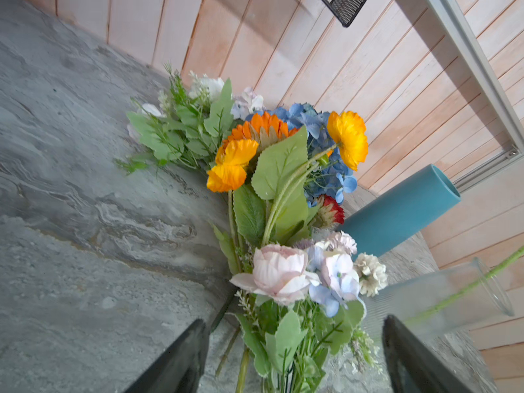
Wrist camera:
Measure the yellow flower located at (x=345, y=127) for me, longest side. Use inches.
2in
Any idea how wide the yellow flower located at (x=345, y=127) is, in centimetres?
3cm
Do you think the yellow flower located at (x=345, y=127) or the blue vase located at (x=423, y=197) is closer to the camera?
the yellow flower
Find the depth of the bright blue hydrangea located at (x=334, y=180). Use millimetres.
345mm
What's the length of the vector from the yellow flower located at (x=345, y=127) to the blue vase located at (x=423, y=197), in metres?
0.19m
